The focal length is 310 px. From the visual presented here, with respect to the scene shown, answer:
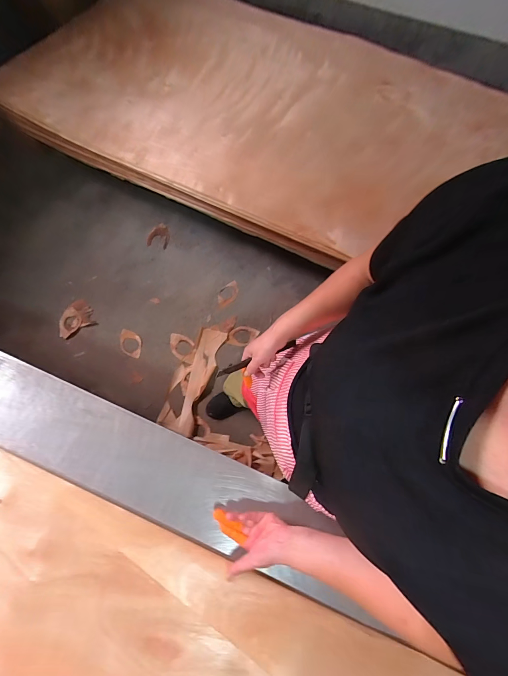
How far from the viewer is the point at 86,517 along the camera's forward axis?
55.6cm

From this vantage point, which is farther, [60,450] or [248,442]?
[248,442]

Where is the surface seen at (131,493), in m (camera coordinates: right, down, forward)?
(-0.230, 0.292, 0.583)

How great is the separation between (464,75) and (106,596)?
2.15 metres

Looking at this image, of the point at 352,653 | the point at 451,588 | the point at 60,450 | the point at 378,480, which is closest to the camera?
the point at 451,588

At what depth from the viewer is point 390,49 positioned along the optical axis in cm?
146.0

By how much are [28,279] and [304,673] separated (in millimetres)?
1766

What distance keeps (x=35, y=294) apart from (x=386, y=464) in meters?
1.76

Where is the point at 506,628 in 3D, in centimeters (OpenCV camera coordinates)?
(15.7, 18.1, 19.3)

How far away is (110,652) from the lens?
0.50 meters

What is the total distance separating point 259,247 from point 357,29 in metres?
1.10

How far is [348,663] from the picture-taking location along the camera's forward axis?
0.47m

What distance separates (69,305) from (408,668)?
68.38 inches

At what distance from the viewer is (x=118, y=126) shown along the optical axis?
1388 mm

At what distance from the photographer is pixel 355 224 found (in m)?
1.28

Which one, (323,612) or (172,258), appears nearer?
(323,612)

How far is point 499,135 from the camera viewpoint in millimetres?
1283

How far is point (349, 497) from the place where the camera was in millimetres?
293

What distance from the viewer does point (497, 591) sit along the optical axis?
0.20 m

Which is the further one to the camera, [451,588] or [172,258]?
[172,258]

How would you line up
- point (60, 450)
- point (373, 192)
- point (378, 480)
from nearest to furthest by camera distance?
point (378, 480) < point (60, 450) < point (373, 192)

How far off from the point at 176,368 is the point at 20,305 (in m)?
0.82

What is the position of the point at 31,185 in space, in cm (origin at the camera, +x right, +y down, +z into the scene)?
(-137.1, -93.9, 191.1)
